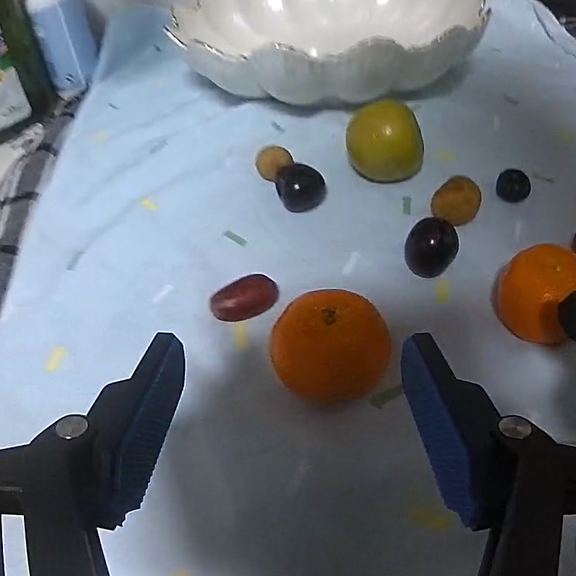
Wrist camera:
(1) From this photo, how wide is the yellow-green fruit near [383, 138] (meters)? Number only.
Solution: 0.044
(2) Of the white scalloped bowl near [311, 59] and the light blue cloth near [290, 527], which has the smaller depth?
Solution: light blue cloth
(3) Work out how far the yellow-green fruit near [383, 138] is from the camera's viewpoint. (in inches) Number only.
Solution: 9.5
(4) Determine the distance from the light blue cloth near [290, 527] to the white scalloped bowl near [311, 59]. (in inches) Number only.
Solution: 9.8
